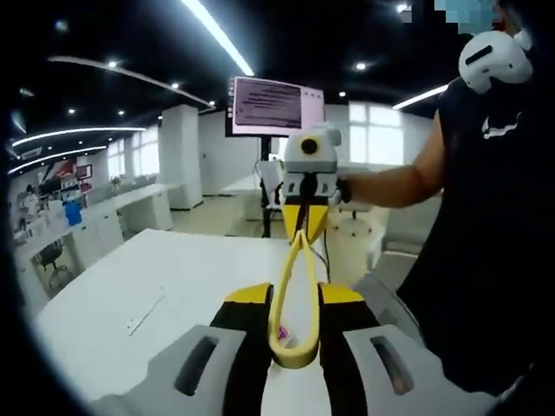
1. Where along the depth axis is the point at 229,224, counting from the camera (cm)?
About 315.5cm from the camera.
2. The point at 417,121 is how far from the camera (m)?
Approximately 3.767m.
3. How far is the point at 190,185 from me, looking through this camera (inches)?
I'd estimate 163.0in.
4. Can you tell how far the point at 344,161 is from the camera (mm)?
Estimated at 4465mm.
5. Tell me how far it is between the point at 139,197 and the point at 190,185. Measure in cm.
My estimate is 186.2cm.
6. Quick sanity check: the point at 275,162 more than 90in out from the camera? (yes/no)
No.
